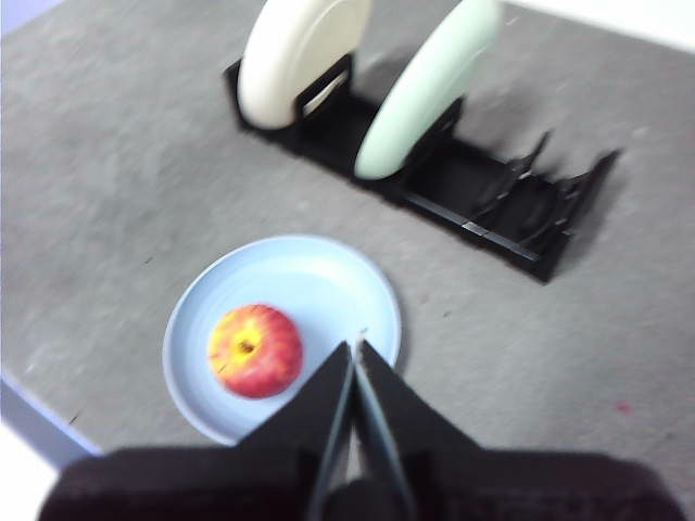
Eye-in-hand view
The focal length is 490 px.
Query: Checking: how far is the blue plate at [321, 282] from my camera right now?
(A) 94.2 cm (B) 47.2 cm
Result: (B)
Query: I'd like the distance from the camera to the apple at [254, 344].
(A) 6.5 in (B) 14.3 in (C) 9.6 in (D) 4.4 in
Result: (B)
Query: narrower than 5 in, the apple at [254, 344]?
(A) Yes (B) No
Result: (A)
